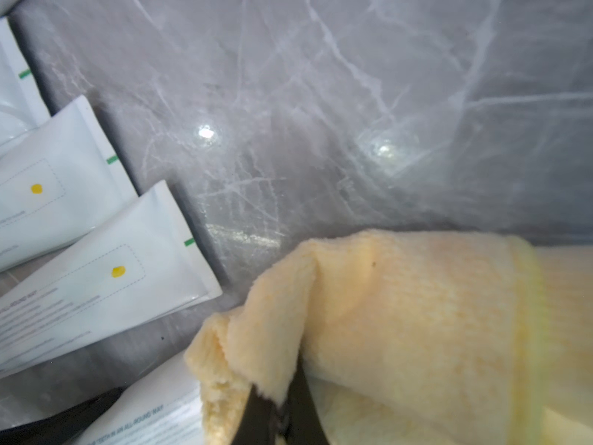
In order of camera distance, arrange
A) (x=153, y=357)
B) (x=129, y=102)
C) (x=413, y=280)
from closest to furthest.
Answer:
(x=413, y=280)
(x=129, y=102)
(x=153, y=357)

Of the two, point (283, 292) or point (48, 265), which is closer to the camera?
point (283, 292)

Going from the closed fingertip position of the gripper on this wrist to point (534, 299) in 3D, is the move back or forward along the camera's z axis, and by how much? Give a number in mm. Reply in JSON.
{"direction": "back", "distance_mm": 25}

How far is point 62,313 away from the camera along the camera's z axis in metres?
0.102

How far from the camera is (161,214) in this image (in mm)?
102

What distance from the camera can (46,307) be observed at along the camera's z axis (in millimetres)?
101

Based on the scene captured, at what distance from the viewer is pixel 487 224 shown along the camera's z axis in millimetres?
85

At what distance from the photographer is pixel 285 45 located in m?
0.085

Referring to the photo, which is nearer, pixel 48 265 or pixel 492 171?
pixel 492 171

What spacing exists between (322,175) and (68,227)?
116 millimetres

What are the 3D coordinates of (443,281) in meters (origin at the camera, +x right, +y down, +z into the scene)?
(0.042, 0.016, 0.075)

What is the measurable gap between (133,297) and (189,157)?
0.064 m

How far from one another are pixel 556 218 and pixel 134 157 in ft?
0.501

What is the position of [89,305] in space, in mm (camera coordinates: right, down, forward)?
(-90, 34, 103)

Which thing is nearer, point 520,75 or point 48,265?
point 520,75

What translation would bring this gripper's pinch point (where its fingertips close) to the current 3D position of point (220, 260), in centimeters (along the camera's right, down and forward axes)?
(-2.7, -3.4, 0.8)

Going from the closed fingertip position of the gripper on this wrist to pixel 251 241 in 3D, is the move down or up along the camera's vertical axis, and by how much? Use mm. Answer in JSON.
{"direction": "up", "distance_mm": 42}

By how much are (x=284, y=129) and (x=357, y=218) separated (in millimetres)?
40

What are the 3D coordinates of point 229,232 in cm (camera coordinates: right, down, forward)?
(-2.8, 0.4, 10.1)

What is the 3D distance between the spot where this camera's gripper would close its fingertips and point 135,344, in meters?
0.079

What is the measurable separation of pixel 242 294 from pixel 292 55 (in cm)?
8.7

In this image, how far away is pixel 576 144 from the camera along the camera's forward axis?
78 millimetres

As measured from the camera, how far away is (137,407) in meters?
0.108

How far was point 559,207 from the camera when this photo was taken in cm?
8.1

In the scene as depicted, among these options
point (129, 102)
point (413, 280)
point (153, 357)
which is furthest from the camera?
point (153, 357)

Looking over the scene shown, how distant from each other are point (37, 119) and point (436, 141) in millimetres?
163

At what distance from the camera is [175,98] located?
0.095 m
